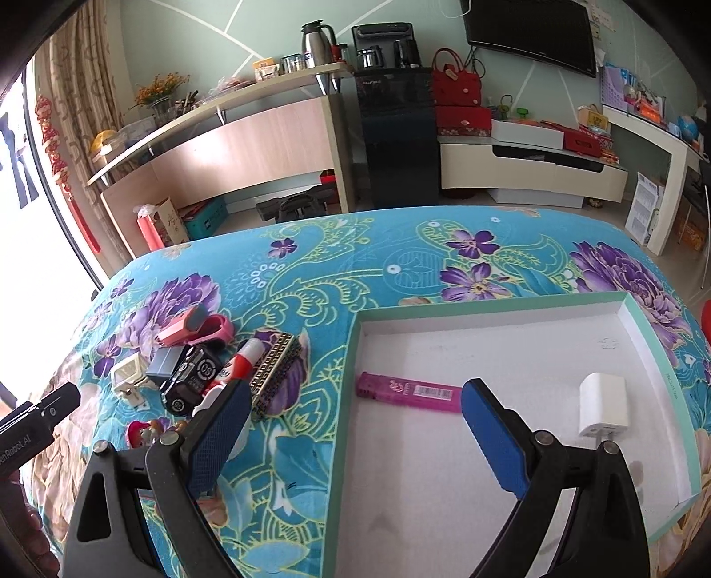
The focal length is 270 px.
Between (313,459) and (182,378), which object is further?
(182,378)

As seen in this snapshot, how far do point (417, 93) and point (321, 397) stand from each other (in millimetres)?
1158

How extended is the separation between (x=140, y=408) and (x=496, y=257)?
430 mm

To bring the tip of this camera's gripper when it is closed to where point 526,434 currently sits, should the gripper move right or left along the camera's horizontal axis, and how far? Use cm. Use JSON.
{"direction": "right", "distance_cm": 5.4}

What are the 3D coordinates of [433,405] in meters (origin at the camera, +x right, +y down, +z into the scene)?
(0.054, 0.069, 0.173)

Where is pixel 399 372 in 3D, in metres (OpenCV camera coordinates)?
(0.035, 0.052, 0.205)

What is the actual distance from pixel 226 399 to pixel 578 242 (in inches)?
16.54

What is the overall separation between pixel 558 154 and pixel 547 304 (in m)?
1.39

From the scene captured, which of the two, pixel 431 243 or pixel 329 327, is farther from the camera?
pixel 431 243

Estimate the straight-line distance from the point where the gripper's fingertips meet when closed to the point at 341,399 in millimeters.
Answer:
48

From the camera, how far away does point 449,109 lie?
40.19 inches

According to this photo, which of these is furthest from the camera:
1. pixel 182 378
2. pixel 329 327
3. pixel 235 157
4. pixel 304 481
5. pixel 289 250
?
pixel 235 157

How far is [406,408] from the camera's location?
18.3 cm

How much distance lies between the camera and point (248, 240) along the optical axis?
393 mm

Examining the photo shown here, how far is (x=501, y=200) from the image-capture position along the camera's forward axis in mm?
1221

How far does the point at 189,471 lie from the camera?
56 mm

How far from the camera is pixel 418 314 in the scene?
0.22 m

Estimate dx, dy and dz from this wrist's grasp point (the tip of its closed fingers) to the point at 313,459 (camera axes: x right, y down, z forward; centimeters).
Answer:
(-3.0, 7.1, 3.8)

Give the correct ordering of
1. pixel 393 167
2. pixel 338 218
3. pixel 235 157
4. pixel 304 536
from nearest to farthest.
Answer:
pixel 304 536
pixel 338 218
pixel 393 167
pixel 235 157

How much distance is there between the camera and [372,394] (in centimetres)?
18.7

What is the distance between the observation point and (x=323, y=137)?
1153 millimetres

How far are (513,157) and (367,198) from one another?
0.81 meters

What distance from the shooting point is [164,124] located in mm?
1053

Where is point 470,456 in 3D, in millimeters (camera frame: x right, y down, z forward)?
(77, 99, 147)

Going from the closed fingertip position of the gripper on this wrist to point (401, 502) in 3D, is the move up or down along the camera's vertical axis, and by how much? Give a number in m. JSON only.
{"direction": "down", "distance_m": 0.086}

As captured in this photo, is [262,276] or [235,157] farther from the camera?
[235,157]

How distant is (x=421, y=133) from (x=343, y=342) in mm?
1102
